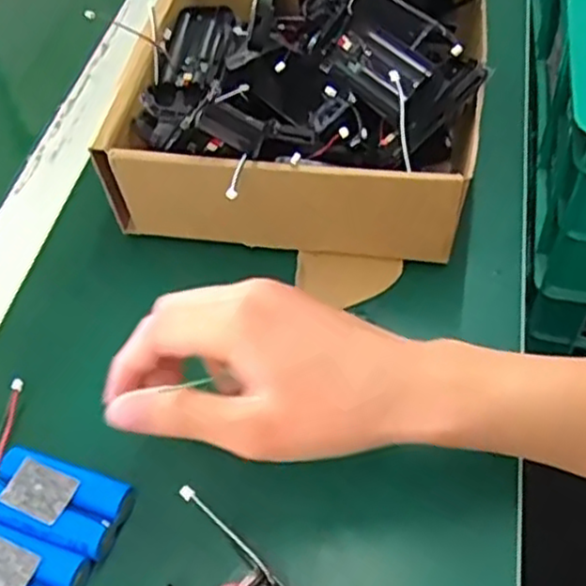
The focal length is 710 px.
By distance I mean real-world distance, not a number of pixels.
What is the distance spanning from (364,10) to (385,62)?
46mm

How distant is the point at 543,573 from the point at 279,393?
27.2 centimetres

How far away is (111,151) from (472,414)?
9.40 inches

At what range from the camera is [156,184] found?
40.8cm

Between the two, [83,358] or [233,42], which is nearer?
[83,358]

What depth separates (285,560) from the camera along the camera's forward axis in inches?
13.25

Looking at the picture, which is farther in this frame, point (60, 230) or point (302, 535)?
point (60, 230)

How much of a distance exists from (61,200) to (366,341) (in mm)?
261

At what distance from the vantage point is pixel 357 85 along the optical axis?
0.439 meters

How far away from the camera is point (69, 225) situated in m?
0.466

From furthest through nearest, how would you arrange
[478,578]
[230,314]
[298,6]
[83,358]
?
[298,6], [83,358], [478,578], [230,314]

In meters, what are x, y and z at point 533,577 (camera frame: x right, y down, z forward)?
(0.155, 0.183, 0.455)

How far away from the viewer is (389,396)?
295 mm

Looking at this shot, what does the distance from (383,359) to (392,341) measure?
0.016 m

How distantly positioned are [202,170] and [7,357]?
5.97 inches

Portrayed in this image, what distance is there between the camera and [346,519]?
34.8 cm

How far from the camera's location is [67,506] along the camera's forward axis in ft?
1.095

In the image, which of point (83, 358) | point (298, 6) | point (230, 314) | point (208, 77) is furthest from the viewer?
point (298, 6)

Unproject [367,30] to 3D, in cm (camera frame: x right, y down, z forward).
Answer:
(4.6, -16.1, 44.0)

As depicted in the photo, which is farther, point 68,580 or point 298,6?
point 298,6

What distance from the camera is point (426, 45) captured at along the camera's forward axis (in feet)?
1.448

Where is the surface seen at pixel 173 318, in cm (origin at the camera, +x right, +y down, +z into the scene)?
(-5.1, 1.1, 30.7)

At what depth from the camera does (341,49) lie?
45.0 cm
